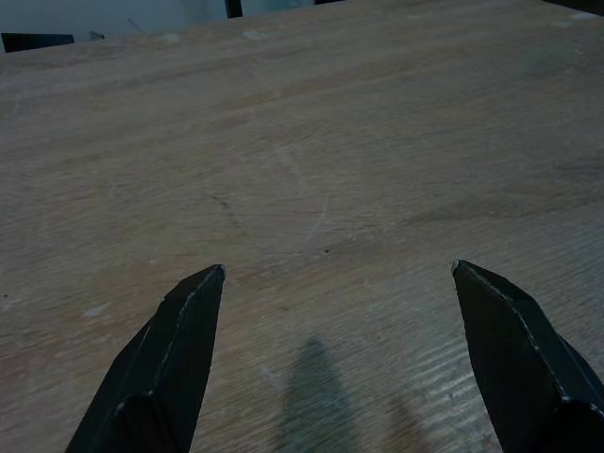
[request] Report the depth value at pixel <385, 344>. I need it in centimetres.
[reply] 14.7 cm
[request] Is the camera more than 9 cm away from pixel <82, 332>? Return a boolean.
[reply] True
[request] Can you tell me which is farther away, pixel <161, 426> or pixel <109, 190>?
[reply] Pixel <109, 190>
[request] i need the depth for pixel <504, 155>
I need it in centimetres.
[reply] 24.2 cm
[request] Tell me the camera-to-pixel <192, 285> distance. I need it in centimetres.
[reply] 9.0 cm
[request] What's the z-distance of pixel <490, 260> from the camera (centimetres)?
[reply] 17.6 cm
